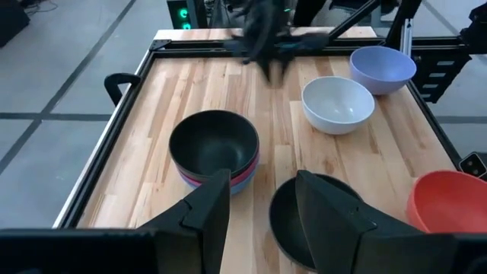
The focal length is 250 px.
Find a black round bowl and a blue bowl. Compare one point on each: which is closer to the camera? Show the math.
Black round bowl: at (214, 139), depth ≈ 49.1 cm
Blue bowl: at (383, 68), depth ≈ 64.9 cm
Depths: 49.1 < 64.9
Closer to the camera: black round bowl
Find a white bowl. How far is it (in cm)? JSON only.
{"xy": [338, 103], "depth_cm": 58.6}
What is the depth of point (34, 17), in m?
3.19
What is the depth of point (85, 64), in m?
2.44
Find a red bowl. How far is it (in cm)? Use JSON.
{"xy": [447, 202], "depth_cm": 41.5}
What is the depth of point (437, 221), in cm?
40.7
